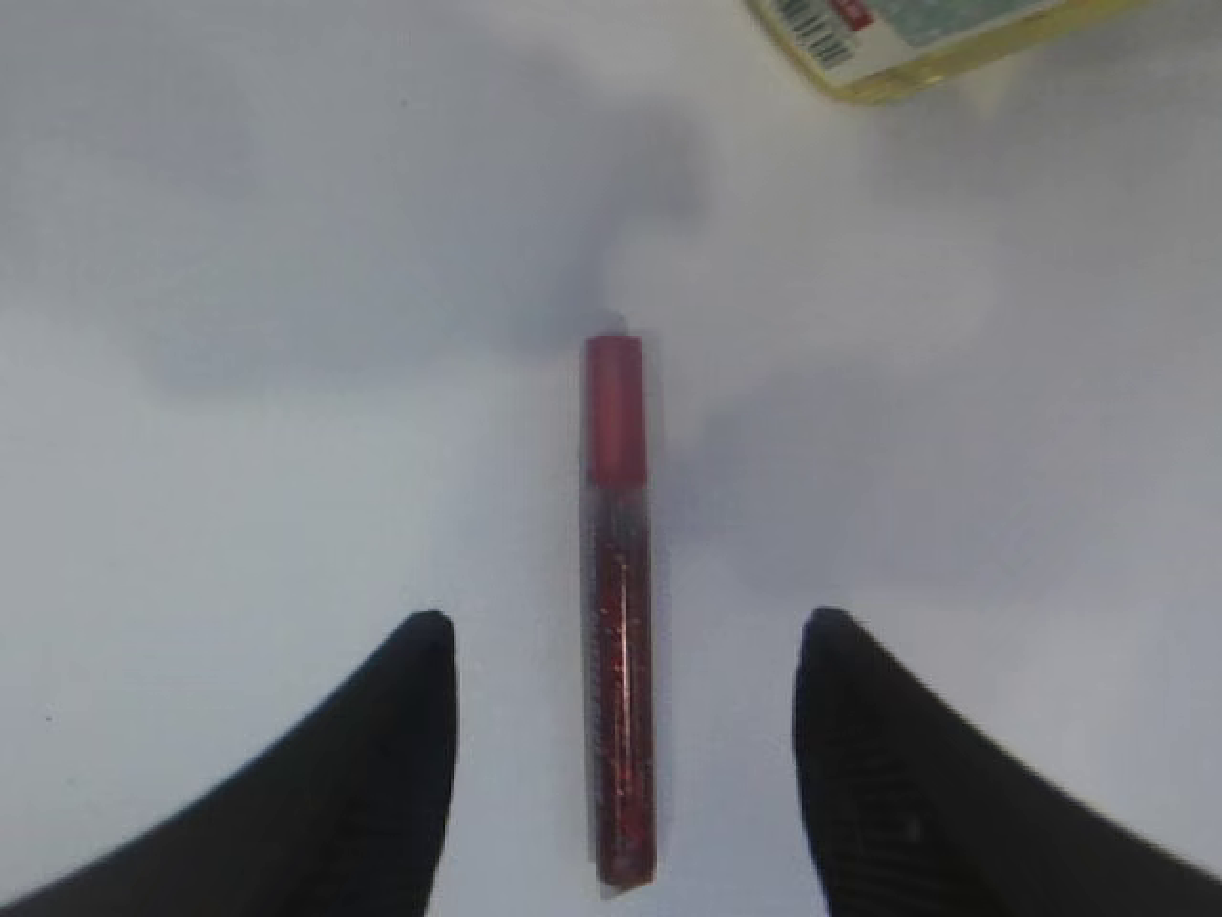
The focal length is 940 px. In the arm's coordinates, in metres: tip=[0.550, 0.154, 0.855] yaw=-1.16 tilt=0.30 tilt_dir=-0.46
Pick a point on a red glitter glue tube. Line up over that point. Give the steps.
Red glitter glue tube: pixel (615, 612)
Going straight down, the gripper lands at: (527, 499)
Gap right in the image ~ 0.017 m
Gap up in the image ~ -0.023 m
Image right, in the arm's axes = (cos(yaw), sin(yaw)) = (cos(-1.16), sin(-1.16)) = (0.399, -0.917)
Image up, in the arm's axes = (-sin(yaw), cos(yaw)) = (0.917, 0.399)
Move = gap right * image right + gap up * image up = 0.017 * (0.399, -0.917) + (-0.023) * (0.917, 0.399) = (-0.014, -0.025) m
Goal = tip + move = (0.550, 0.154) + (-0.014, -0.025) = (0.536, 0.129) m
Distance to move = sqrt((-0.014)**2 + (-0.025)**2) = 0.029 m
Lined up to begin with (within 0.02 m)? 0.029 >= 0.02, so no
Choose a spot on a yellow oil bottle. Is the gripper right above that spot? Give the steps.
Yellow oil bottle: pixel (917, 29)
Going straight down, the gripper lands at: (527, 499)
Gap right in the image ~ 0.070 m
Gap up in the image ~ 0.095 m
Image right, in the arm's axes = (cos(yaw), sin(yaw)) = (cos(-1.16), sin(-1.16)) = (0.399, -0.917)
Image up, in the arm's axes = (-sin(yaw), cos(yaw)) = (0.917, 0.399)
Move = gap right * image right + gap up * image up = 0.070 * (0.399, -0.917) + 0.095 * (0.917, 0.399) = (0.115, -0.026) m
Goal = tip + move = (0.550, 0.154) + (0.115, -0.026) = (0.665, 0.128) m
Distance to move = sqrt(0.115**2 + (-0.026)**2) = 0.118 m
Lined up (within 0.02 m)? 0.118 >= 0.02, so no
